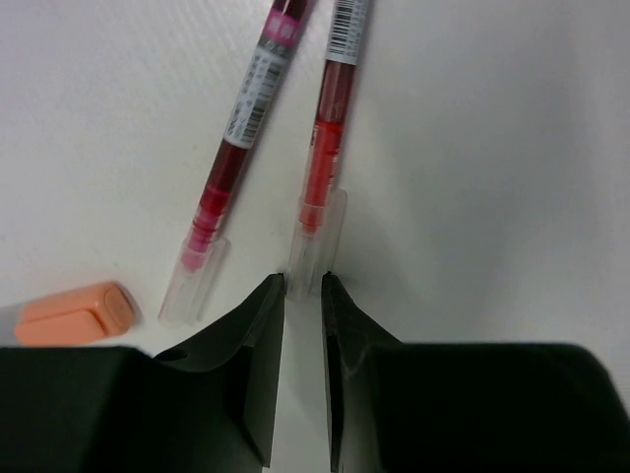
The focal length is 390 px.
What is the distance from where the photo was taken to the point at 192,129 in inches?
5.09

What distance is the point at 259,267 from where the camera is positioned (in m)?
0.15

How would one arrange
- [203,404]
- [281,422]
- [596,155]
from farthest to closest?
[281,422]
[596,155]
[203,404]

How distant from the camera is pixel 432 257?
0.14m

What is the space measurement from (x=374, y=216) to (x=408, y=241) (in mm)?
15

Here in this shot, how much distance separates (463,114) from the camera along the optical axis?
117 mm

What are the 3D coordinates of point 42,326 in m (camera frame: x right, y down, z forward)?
(-0.114, 0.037, 0.158)

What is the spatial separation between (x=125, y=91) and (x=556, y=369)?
13.9 cm

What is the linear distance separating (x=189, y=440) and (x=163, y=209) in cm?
10.3

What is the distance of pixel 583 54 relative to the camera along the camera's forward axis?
0.11 m

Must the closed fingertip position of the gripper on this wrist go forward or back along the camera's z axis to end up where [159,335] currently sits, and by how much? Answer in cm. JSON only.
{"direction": "forward", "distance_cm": 2.2}

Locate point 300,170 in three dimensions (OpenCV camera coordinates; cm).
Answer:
(-0.6, -2.2, 13.1)

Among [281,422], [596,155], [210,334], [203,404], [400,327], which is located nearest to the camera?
[203,404]

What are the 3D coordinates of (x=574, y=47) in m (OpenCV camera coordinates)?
(0.071, -0.053, 0.106)

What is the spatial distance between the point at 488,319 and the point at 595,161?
0.07 meters

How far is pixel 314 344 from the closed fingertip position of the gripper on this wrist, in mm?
30

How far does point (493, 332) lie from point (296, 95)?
114 millimetres

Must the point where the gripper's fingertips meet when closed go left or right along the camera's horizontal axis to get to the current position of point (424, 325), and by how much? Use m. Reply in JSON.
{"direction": "right", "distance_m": 0.049}

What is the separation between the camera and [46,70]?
0.13 meters

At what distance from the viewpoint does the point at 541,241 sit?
13.1 cm

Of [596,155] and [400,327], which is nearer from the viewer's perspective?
[596,155]

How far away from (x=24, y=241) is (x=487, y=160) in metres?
0.18

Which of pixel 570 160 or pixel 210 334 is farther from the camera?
pixel 570 160

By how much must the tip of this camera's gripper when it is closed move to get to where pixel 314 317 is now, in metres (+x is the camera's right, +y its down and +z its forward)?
(0.005, 0.014, 0.007)

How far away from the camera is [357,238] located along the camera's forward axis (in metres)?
0.14

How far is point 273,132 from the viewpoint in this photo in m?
0.13

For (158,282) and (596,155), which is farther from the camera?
(158,282)
